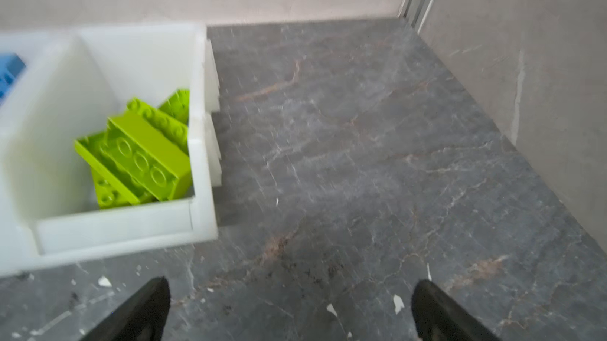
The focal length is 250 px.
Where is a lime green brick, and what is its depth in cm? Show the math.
Position in the image: (142, 151)
Edges: (108, 122), (187, 190)
Span in pixels = √((187 − 108)² + (190 − 122)²) = 104 px
Actual span ≈ 7.0 cm
Distance = focal length × actual span ÷ span in pixels = 250 × 7.0 ÷ 104 = 16.8 cm
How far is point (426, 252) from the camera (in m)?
0.20
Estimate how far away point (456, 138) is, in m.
0.27
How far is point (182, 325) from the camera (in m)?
0.16
